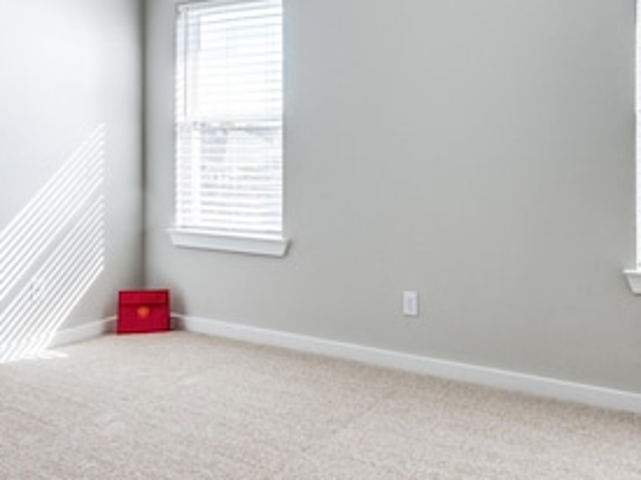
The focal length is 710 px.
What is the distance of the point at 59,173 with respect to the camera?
4462 mm

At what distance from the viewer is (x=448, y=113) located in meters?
3.58

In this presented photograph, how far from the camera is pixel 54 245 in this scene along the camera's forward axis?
4.49 meters

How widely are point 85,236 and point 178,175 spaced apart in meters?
0.69

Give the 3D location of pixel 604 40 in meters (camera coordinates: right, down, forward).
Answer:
(1.31, -0.91, 3.05)

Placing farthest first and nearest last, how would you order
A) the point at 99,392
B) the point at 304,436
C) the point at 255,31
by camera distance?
1. the point at 255,31
2. the point at 99,392
3. the point at 304,436

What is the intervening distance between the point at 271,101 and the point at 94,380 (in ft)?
6.07

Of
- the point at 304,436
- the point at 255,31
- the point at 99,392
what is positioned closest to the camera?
the point at 304,436

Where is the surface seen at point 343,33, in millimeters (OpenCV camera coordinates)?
(141, -1173, 3912)

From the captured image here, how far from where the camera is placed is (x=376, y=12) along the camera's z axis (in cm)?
378

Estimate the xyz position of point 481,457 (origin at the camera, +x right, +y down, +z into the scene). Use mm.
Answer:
(642, 846, 2811)

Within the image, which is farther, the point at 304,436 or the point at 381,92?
the point at 381,92

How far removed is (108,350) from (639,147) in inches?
126

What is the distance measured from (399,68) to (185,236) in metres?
1.89

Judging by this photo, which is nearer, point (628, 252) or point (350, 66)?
point (628, 252)

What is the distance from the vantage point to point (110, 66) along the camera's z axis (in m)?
4.69

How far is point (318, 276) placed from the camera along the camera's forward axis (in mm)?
4184

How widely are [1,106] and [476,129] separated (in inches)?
105

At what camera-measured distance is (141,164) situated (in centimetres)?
498

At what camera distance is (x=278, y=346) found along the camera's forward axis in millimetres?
4385

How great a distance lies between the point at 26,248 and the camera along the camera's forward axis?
4.34 m

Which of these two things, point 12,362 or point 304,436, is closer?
point 304,436

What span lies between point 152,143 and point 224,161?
2.09 ft
